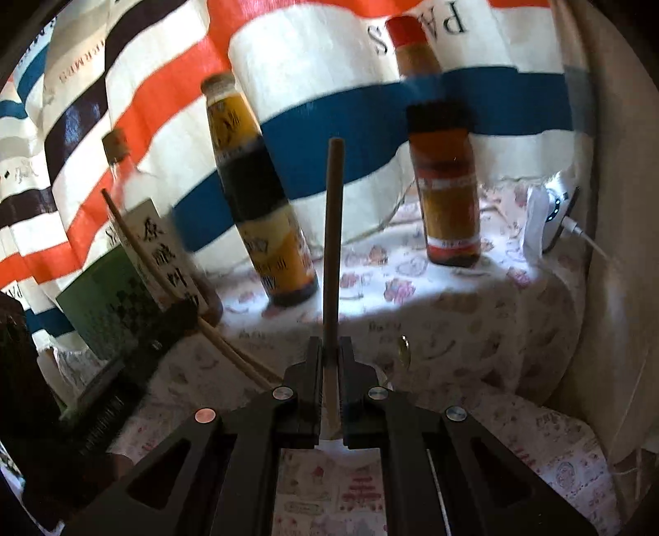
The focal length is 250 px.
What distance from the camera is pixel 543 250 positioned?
0.196m

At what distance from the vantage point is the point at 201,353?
0.848 feet

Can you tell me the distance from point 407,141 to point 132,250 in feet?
0.961

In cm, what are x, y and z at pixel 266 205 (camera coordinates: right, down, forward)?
(-5.6, -6.4, 21.2)

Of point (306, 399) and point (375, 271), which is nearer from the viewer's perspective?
point (306, 399)

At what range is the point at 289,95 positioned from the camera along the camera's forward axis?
132 millimetres

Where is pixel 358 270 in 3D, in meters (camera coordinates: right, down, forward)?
(0.032, -0.009, 0.281)

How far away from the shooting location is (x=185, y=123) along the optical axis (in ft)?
0.613

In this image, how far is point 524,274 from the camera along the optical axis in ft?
0.641

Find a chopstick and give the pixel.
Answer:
[333,247]

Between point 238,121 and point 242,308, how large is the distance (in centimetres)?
20.3

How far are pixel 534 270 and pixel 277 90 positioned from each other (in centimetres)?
27.5

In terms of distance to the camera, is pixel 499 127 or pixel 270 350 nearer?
pixel 499 127

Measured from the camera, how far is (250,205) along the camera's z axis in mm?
211

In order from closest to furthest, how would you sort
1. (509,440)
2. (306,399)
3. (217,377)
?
1. (306,399)
2. (509,440)
3. (217,377)

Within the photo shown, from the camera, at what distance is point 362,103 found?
0.475 ft

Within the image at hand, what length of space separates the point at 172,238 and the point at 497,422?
40.8cm

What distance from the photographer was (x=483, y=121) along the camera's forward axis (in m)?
0.156
